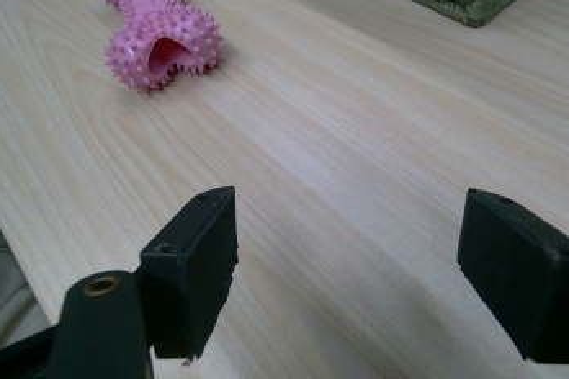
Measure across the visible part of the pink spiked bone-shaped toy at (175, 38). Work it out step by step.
Actual size: about 5.3 cm
Opposite edges: (112, 38), (221, 38)
Size in the image = 221 - 112 = 109 px
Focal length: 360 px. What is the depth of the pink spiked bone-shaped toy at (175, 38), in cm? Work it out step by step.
Distance from the camera = focal length * actual size / size in the image = 360 * 5.3 / 109 = 17.5 cm
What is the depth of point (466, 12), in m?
0.190
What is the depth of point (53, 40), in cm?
22.7
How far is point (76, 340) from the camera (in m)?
0.050
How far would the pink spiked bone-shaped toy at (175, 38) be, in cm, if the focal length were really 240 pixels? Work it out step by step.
Distance from the camera = focal length * actual size / size in the image = 240 * 5.3 / 109 = 11.7 cm
